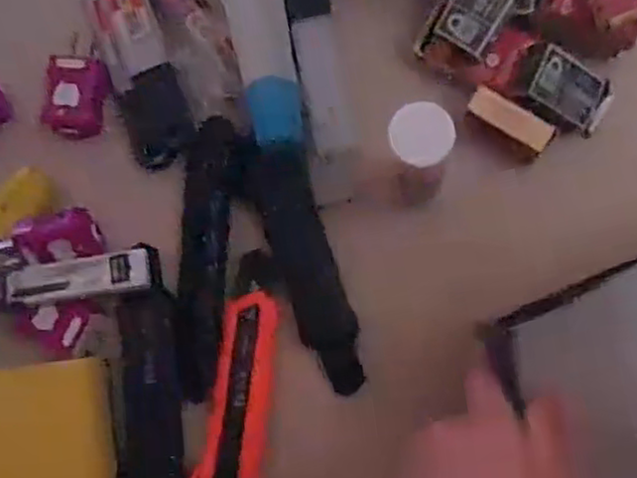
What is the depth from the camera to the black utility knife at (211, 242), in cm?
42.1
